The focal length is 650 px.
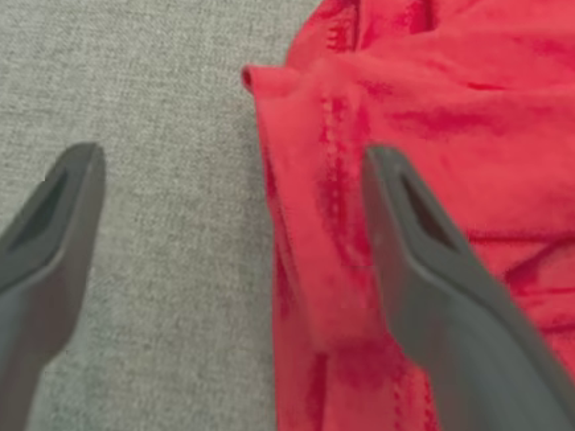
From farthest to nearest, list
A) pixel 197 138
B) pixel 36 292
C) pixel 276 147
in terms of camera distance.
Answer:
pixel 197 138, pixel 276 147, pixel 36 292

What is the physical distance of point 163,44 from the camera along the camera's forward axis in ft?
0.523

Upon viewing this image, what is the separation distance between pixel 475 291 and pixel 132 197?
8.3 cm

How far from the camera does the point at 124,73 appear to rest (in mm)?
155

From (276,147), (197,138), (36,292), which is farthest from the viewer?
(197,138)

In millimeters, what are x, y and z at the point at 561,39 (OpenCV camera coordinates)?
(56, -36, 134)

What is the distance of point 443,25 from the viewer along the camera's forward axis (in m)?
0.140

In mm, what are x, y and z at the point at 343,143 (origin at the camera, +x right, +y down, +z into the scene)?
(10, -13, 118)

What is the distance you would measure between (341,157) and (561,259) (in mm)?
44

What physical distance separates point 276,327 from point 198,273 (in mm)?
19

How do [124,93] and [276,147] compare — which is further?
[124,93]

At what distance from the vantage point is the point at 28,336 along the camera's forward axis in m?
0.078

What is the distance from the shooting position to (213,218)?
14.0 cm

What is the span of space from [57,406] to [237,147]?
66 millimetres

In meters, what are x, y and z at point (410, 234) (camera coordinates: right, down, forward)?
(0.016, 0.002, 0.088)

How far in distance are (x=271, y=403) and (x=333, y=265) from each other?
3.4 cm

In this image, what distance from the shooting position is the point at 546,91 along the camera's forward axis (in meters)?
0.124

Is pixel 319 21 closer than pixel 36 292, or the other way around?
pixel 36 292

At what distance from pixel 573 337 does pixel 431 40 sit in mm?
62

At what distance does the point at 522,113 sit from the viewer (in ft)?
0.402

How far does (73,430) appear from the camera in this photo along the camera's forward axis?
4.79 inches

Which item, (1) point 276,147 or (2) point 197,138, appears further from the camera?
(2) point 197,138

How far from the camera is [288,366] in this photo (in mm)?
127
